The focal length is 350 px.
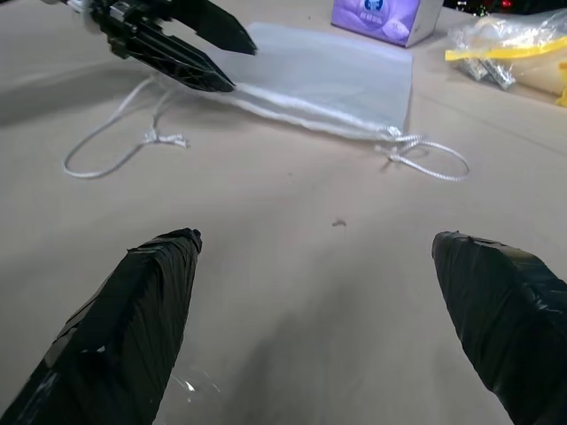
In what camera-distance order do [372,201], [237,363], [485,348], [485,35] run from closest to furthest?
[485,348] → [237,363] → [372,201] → [485,35]

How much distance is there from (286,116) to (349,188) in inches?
3.29

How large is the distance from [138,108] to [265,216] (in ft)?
0.507

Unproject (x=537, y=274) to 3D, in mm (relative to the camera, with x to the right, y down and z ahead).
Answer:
(51, 12, 68)

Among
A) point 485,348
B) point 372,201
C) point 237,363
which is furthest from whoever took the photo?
point 372,201

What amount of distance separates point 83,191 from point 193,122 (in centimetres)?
9.8

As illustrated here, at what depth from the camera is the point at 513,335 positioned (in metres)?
0.066

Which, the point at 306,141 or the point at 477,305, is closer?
the point at 477,305

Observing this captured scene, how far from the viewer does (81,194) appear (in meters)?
0.200

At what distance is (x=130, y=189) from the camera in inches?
8.12

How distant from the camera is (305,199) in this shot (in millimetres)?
211

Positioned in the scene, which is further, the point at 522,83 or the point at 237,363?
the point at 522,83

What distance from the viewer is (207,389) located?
5.03 inches

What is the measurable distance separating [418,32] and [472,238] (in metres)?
0.448

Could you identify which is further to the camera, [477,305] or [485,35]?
[485,35]

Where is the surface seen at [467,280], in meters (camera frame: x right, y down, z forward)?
(0.045, 0.016, 0.083)

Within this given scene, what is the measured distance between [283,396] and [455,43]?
393mm

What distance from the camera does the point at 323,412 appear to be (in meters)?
0.125

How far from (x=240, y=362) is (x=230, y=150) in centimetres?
14.9

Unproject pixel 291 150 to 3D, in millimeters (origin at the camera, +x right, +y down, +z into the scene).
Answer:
(9, -45, 248)

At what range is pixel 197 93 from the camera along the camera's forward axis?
0.294m

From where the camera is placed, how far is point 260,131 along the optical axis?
10.33 inches

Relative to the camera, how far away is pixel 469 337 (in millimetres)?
81
